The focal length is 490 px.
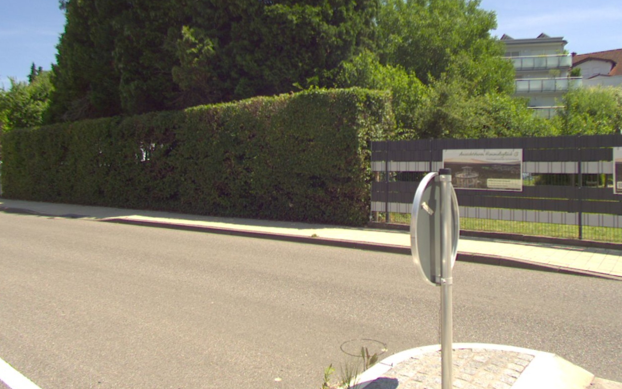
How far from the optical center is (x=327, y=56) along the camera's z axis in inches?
515

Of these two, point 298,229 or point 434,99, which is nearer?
point 298,229

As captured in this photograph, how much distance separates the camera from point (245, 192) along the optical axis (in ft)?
40.3

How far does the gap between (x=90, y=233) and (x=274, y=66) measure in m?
5.95

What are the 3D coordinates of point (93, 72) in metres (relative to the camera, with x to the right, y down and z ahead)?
(-7.48, -4.09, 16.86)

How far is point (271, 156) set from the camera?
37.6ft

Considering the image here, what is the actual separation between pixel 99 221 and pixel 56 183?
603 centimetres

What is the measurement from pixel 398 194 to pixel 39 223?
9.44 meters

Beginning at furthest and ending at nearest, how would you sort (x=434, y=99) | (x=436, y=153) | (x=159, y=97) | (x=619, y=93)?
(x=619, y=93)
(x=159, y=97)
(x=434, y=99)
(x=436, y=153)

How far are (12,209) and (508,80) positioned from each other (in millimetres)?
36334

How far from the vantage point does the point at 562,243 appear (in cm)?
787

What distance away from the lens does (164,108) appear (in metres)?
16.2

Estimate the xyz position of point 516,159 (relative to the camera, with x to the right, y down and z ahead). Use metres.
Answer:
(3.49, -0.58, 8.35)

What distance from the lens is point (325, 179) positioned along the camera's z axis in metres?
11.1

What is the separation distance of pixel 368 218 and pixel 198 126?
5213 mm

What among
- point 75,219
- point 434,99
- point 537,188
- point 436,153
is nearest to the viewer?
point 537,188

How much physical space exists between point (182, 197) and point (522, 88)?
143 feet

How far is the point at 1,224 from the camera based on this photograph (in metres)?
12.9

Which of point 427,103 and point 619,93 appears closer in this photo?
point 427,103

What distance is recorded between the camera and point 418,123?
12.3 m

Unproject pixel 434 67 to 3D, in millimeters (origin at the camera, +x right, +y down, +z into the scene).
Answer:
(10040, -10004, 39416)

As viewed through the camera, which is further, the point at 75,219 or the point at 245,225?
the point at 75,219

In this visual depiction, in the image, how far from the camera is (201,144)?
12671 millimetres
